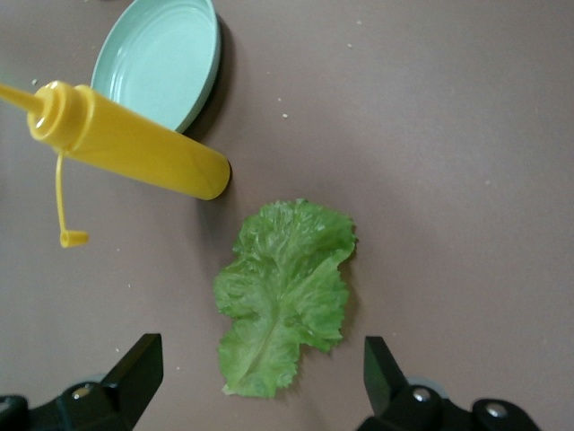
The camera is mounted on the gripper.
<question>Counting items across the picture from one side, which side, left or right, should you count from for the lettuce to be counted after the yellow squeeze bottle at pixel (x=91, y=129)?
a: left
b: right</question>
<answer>a</answer>
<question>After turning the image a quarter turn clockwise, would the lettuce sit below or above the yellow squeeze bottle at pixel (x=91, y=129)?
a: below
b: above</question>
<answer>a</answer>
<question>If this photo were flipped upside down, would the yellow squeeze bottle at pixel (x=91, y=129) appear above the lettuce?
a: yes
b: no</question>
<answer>b</answer>
